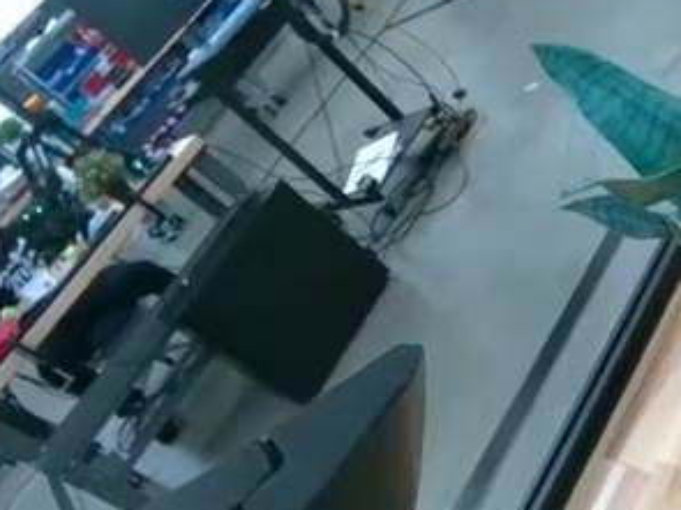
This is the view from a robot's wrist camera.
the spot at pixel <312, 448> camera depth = 0.07 m
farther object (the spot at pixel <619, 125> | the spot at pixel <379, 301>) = The spot at pixel <379, 301>
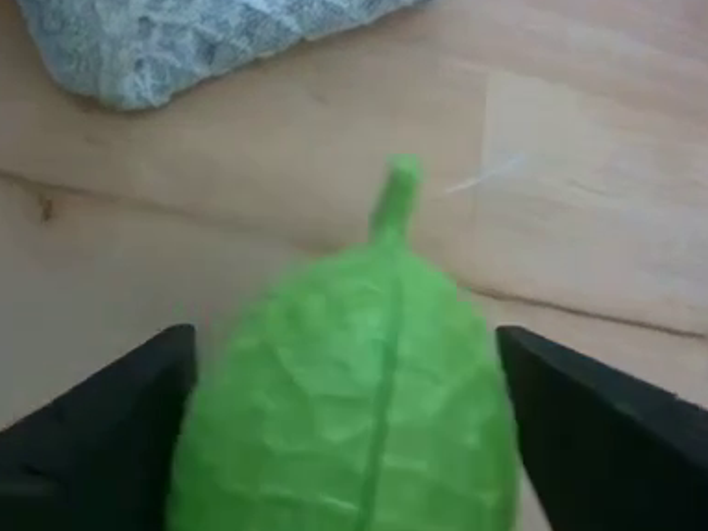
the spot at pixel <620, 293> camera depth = 0.13 m
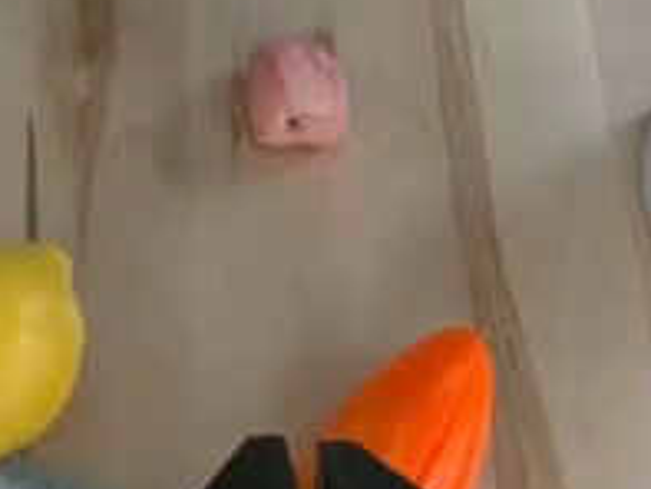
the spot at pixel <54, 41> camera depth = 0.29 m
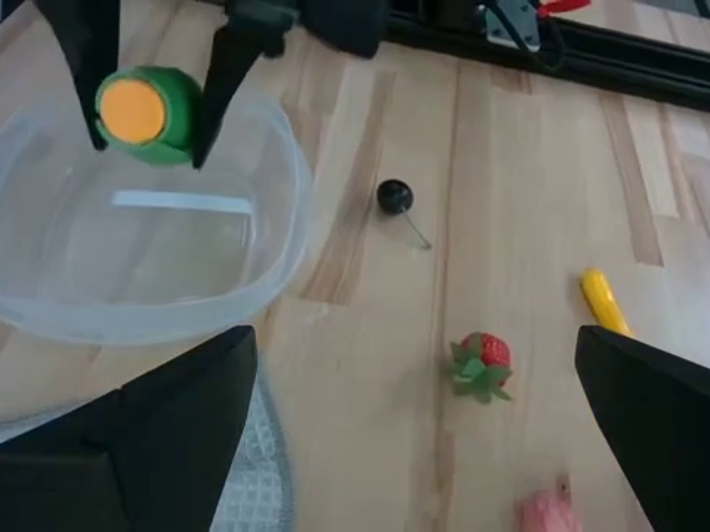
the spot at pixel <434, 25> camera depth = 0.43 m
